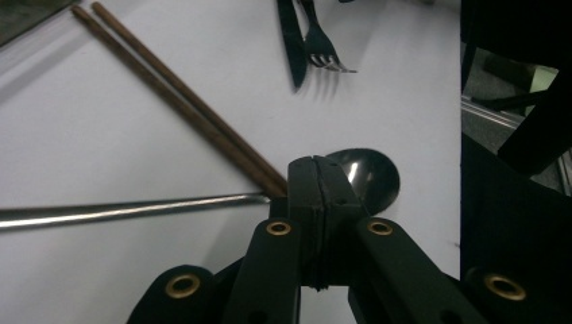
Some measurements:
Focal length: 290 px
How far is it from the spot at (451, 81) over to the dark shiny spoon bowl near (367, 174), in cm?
That's roughly 14.0 centimeters.
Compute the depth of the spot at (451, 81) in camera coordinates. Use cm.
It's roughly 21.1 centimeters from the lens.
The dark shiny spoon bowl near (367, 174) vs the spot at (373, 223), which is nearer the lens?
The spot at (373, 223) is the nearer one.
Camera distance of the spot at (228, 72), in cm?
The depth is 18.1 centimeters.
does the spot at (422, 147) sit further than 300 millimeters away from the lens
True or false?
False
